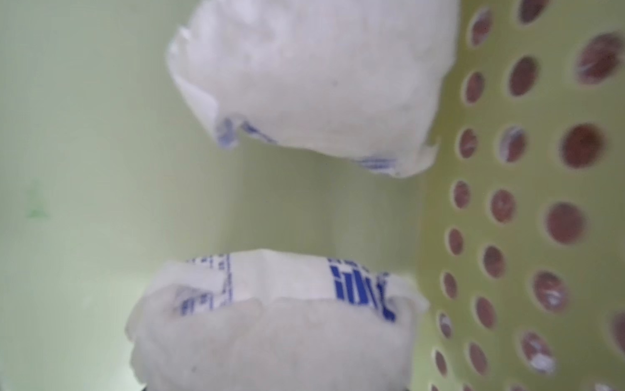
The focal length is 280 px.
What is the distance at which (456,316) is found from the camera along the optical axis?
0.324 ft

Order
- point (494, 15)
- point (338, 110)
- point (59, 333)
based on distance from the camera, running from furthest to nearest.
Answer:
point (59, 333) > point (494, 15) > point (338, 110)

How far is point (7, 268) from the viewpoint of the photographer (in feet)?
0.31

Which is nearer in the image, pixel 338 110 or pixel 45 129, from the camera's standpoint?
pixel 338 110

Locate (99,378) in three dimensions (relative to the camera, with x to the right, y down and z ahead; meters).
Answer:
(-0.096, 0.077, 0.109)

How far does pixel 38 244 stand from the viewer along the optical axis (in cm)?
9.5

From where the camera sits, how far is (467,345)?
94 mm

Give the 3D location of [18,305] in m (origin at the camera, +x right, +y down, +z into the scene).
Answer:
(-0.123, 0.043, 0.098)

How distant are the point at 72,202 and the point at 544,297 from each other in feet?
0.48

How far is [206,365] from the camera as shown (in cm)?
4.8

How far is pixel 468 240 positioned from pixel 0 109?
0.16 meters

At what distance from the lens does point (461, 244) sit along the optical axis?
0.10 meters

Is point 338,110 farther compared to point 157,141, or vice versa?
point 157,141

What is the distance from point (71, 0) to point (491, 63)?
126 mm

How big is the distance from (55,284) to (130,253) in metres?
0.04

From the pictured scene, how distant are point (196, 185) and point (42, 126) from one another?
0.06 meters

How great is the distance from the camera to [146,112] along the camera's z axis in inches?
3.66

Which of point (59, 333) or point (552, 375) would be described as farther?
point (59, 333)

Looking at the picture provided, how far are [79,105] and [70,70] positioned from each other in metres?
0.01

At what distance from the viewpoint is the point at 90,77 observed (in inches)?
3.49

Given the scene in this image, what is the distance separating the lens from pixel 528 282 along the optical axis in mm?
74

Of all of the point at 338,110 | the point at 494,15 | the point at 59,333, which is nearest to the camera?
the point at 338,110

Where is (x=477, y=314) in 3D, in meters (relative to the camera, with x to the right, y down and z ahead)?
(0.049, 0.034, 0.090)
